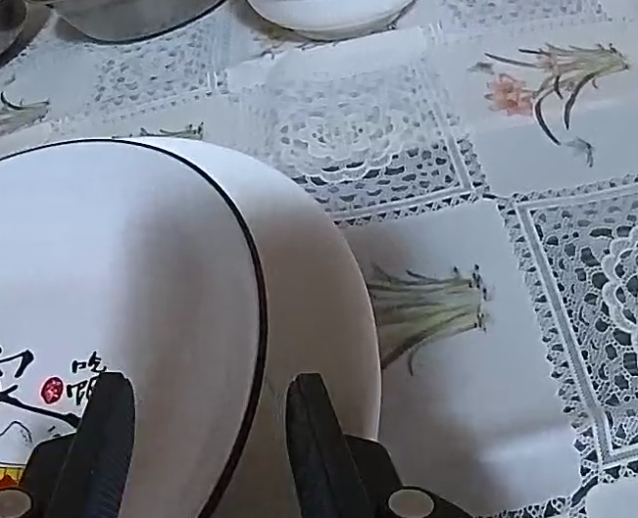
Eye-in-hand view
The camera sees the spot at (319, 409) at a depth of 96 mm.
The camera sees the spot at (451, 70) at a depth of 260 mm.
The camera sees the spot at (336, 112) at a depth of 254 mm.
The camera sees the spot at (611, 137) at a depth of 212 mm.
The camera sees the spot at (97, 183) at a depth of 178 mm.
